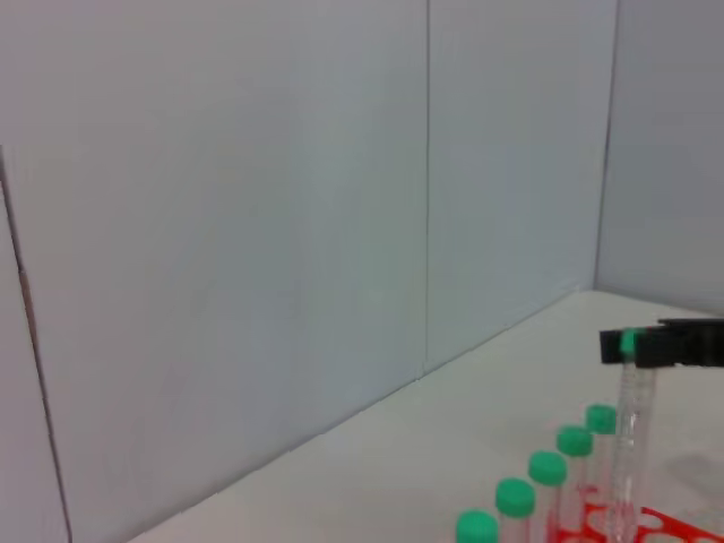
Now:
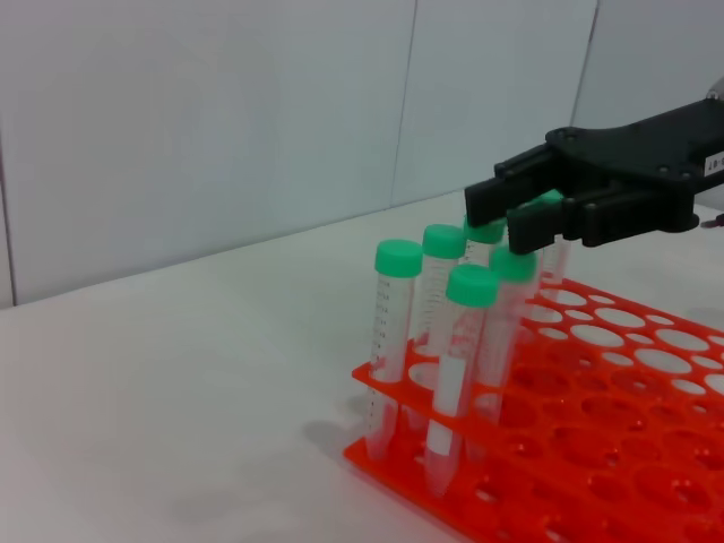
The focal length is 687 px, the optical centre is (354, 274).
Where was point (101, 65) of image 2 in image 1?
[142, 335]
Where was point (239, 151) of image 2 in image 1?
[276, 367]
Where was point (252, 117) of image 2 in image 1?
[285, 334]
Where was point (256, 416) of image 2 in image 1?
out of view
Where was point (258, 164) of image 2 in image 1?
[295, 373]
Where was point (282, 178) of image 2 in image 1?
[319, 378]
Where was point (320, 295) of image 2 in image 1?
[368, 511]
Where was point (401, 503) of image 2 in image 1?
out of view
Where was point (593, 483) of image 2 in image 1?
out of view
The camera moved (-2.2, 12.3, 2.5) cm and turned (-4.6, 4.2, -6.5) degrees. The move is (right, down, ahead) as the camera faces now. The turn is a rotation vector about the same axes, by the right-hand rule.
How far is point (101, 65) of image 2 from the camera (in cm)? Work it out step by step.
Same point in image 1: (142, 335)
Lens distortion: small
Corrected for the turn = (142, 335) rotated by (4.6, -4.2, 6.5) degrees = (84, 253)
Parallax in y = 253 − 65 = 188 px
Pixels from centre = 253 − 274 = -21 px
Depth = (focal length × move down − pixels from centre × move ahead) ÷ parallax = (687 × 12.3 − (-21) × 2.5) ÷ 188 = (8450.1 − (-52.5)) ÷ 188 = 8502.6 ÷ 188 = 45.2 cm
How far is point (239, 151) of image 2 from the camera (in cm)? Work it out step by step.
Same point in image 1: (276, 367)
Lens distortion: small
Corrected for the turn = (276, 367) rotated by (4.6, -4.2, 6.5) degrees = (218, 300)
Parallax in y = 300 − 151 = 149 px
Pixels from centre = 300 − 274 = 26 px
Depth = (focal length × move down − pixels from centre × move ahead) ÷ parallax = (687 × 12.3 − 26 × 2.5) ÷ 149 = (8450.1 − 65) ÷ 149 = 8385.1 ÷ 149 = 56.3 cm
